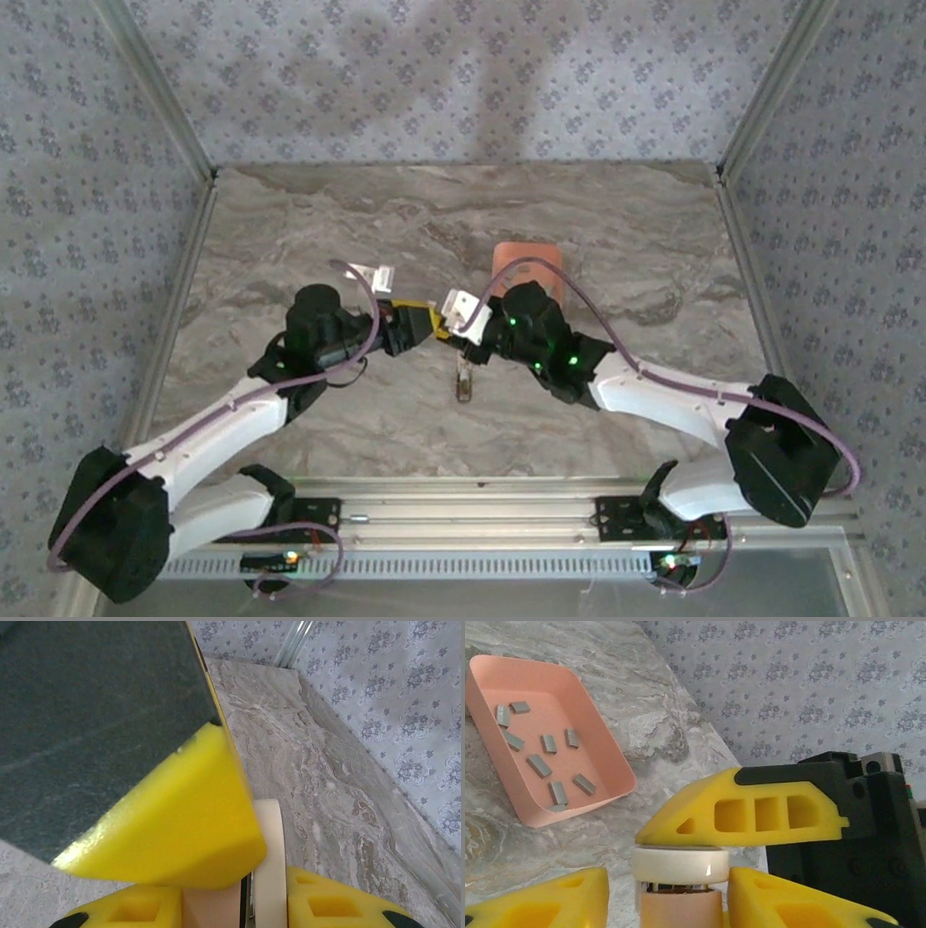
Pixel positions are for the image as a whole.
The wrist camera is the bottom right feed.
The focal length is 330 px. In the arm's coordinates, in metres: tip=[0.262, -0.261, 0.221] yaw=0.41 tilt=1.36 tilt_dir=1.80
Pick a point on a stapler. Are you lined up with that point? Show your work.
Stapler: pixel (679, 916)
Spot straight below the gripper: (667, 885)
Error right in the image ≈ -0.003 m
Error up in the image ≈ -0.012 m
Image right, in the arm's axes = (cos(yaw), sin(yaw)) = (cos(0.41), sin(0.41)) = (0.917, 0.399)
Image up, in the arm's axes = (-sin(yaw), cos(yaw)) = (-0.399, 0.917)
Move = error right * image right + error up * image up = -0.003 * (0.917, 0.399) + (-0.012) * (-0.399, 0.917) = (0.002, -0.012) m
New position = tip + move = (0.262, -0.261) + (0.002, -0.012) = (0.264, -0.273) m
Distance to move = sqrt(0.002^2 + (-0.012)^2) = 0.012 m
Lined up (within 0.02 m)? 0.012 < 0.02, so yes
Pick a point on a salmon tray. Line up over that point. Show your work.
Salmon tray: pixel (508, 780)
Spot straight below the gripper: (667, 885)
Error right in the image ≈ -0.034 m
Error up in the image ≈ 0.160 m
Image right, in the arm's axes = (cos(yaw), sin(yaw)) = (cos(0.41), sin(0.41)) = (0.917, 0.399)
Image up, in the arm's axes = (-sin(yaw), cos(yaw)) = (-0.399, 0.917)
Move = error right * image right + error up * image up = -0.034 * (0.917, 0.399) + 0.160 * (-0.399, 0.917) = (-0.095, 0.133) m
New position = tip + move = (0.262, -0.261) + (-0.095, 0.133) = (0.167, -0.128) m
Distance to move = sqrt((-0.095)^2 + 0.133^2) = 0.163 m
Lined up before moving (within 0.02 m)? 0.163 >= 0.02, so no
